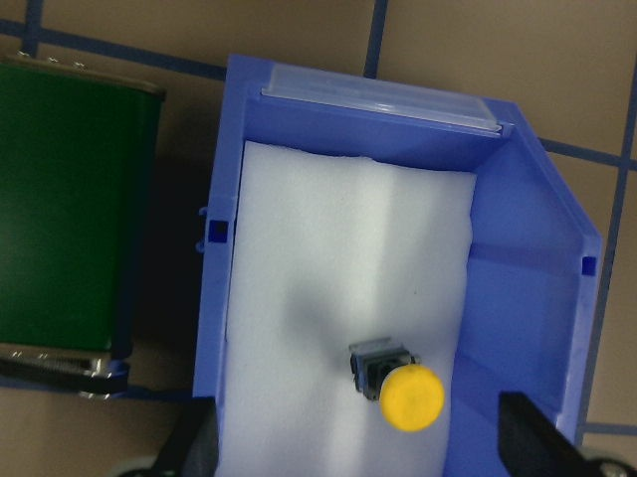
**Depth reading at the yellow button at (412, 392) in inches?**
Approx. 10.4 in.

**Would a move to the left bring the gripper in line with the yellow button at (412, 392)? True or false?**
False.

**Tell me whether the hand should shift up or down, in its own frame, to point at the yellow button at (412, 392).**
Down.

